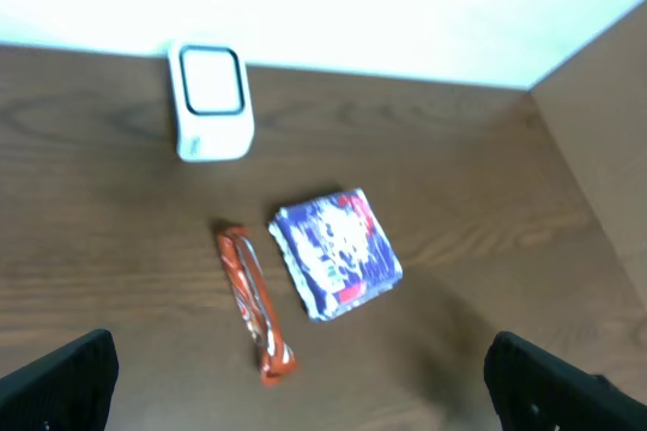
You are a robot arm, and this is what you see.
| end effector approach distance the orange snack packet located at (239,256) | 11.3 in |
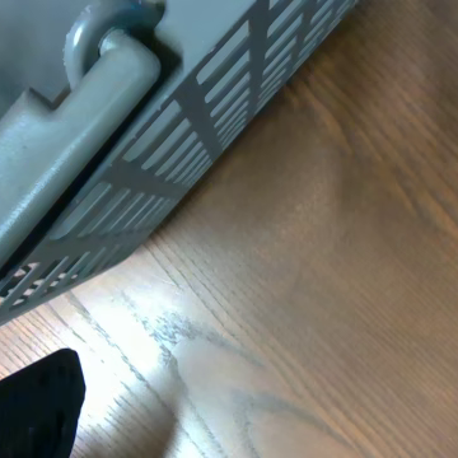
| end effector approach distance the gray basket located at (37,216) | 1.0 in |
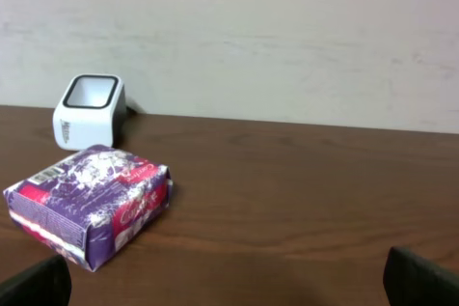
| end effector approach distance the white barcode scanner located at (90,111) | 14.7 in |
